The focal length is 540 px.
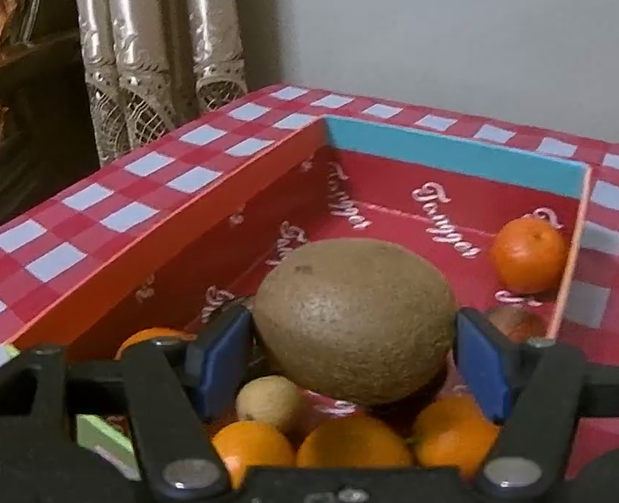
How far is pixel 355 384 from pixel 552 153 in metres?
0.349

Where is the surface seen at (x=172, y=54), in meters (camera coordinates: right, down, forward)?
(-0.160, -0.221, 0.581)

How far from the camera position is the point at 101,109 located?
60.9 cm

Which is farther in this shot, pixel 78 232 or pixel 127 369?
pixel 78 232

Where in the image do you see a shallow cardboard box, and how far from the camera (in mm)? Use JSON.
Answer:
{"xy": [194, 249], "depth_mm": 259}

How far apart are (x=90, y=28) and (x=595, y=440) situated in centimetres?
61.9

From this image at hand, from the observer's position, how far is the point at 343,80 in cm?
60.2

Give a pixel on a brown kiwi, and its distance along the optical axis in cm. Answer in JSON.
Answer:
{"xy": [356, 319], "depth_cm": 12.1}

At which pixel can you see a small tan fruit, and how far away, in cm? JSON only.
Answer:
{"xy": [268, 403], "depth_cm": 19.2}

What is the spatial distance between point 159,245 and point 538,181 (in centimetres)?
20.0

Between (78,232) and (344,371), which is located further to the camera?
(78,232)

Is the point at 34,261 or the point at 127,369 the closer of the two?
the point at 127,369

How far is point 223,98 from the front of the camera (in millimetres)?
608

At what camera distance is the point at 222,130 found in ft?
1.572

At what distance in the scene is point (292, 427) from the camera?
19.4 cm

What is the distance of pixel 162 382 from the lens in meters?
0.084

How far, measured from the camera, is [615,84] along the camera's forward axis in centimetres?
42.3

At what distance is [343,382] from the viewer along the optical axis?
123mm

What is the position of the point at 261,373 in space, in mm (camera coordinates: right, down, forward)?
(-20, 50, 218)

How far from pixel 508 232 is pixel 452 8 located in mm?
320
